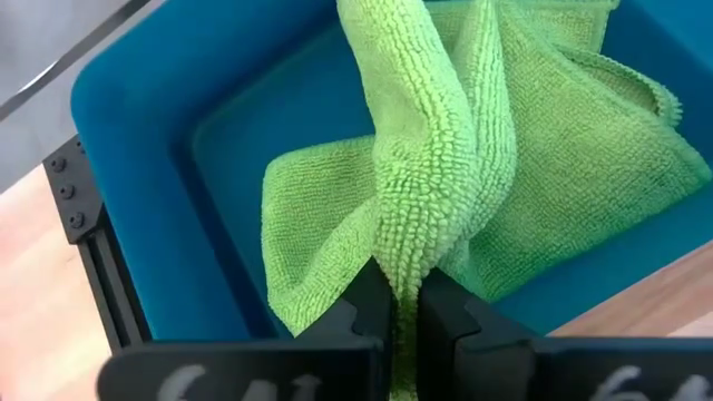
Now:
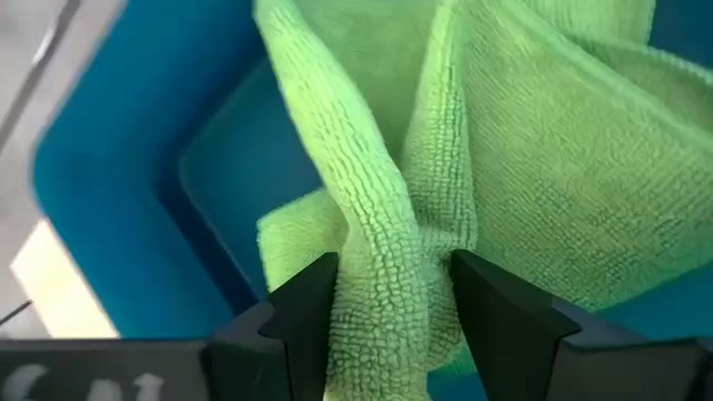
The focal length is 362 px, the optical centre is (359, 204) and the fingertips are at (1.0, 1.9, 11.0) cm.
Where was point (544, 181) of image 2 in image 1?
[526, 141]
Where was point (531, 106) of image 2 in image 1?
[522, 87]
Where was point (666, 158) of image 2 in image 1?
[616, 124]
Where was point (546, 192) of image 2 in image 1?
[528, 150]
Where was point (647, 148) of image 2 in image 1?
[603, 119]
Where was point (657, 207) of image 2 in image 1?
[609, 159]
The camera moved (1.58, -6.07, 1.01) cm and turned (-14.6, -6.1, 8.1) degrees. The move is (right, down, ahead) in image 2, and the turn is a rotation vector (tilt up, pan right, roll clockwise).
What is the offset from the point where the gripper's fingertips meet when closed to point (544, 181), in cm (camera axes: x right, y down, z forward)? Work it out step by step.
Match in image 1: (526, 141)
Lens distortion: small
Corrected for the turn = (526, 141) rotated by (14.6, 6.1, -8.1) degrees = (575, 2)
Shift in y = 2 - 181 = -179 px
Pixels from centre = 2 - 204 = -202 px
Depth = (focal length * move down - pixels from centre * move ahead) / shift = (362 * (-6.07) - (-202) * 1.01) / (-179) = (-2197.34 - (-204.02)) / (-179) = -1993.32 / (-179) = 11.1 cm
Right of the camera = (x - centre x) * depth / focal length = (544 - 359) * 11.1 / 362 = 5.7 cm
Down from the camera = (y - centre y) * depth / focal length = (181 - 204) * 11.1 / 362 = -0.7 cm
Offset = (right, down, depth) - fingertips = (5.7, -0.7, 11.1) - (1.0, 1.9, 11.0) = (4.7, -2.6, 0.1) cm
If I closed now, would that point be between the fingertips? no
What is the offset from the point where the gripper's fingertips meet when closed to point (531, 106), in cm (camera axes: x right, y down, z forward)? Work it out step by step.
Match in image 1: (522, 87)
Lens distortion: small
Corrected for the turn = (522, 87) rotated by (14.6, 6.1, -8.1) degrees = (569, -69)
Shift in y = -69 - 106 = -175 px
Pixels from centre = -69 - 204 = -273 px
Depth = (focal length * move down - pixels from centre * move ahead) / shift = (362 * (-6.07) - (-273) * 1.01) / (-175) = (-2197.34 - (-275.73)) / (-175) = -1921.61 / (-175) = 11.0 cm
Right of the camera = (x - centre x) * depth / focal length = (531 - 359) * 11.0 / 362 = 5.2 cm
Down from the camera = (y - centre y) * depth / focal length = (106 - 204) * 11.0 / 362 = -3.0 cm
Offset = (right, down, depth) - fingertips = (5.2, -3.0, 11.0) - (1.0, 1.9, 11.0) = (4.2, -4.9, 0.0) cm
If I closed now, would that point be between the fingertips? no
